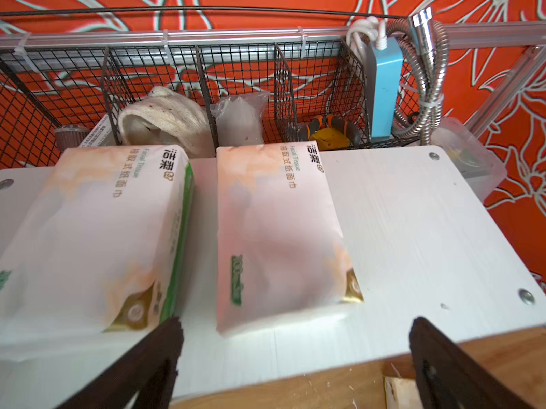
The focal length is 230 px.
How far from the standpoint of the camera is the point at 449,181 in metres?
0.246

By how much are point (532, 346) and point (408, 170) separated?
55.1 cm

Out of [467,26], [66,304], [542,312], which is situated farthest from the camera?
[467,26]

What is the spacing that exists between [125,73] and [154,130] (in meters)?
0.111

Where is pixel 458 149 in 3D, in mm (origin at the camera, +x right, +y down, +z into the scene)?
(411, -114, 470)

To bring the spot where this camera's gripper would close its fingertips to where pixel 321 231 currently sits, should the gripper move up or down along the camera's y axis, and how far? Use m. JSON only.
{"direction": "up", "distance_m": 0.032}

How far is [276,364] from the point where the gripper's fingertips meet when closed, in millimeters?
86

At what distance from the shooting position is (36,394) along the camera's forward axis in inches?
6.12

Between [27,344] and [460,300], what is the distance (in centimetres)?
28.1

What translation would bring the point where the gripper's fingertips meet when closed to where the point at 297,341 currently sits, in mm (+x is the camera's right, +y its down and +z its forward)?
(10, 45, 72)

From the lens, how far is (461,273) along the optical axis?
0.193m

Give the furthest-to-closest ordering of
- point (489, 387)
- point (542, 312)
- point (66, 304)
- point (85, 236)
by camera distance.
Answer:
point (542, 312) > point (85, 236) > point (66, 304) > point (489, 387)

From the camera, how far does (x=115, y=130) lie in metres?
0.269

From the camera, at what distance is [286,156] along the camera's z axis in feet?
0.608

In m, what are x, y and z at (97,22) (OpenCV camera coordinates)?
(-0.215, -0.212, 0.298)

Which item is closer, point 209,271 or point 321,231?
point 321,231

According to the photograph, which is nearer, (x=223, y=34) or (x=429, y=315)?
(x=429, y=315)

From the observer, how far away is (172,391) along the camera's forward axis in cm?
9.5

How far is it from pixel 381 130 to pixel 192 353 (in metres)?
0.354

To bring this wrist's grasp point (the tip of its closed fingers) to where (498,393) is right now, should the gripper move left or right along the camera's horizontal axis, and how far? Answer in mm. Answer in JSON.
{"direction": "right", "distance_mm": 49}

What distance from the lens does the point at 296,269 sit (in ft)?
0.446

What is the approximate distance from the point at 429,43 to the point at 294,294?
0.288 m

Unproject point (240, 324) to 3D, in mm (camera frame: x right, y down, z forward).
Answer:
(-17, 60, 126)

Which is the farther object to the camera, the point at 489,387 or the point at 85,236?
the point at 85,236

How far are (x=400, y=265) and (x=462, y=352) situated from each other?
0.140 m

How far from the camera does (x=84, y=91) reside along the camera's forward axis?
0.362m

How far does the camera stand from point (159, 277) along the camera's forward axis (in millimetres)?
153
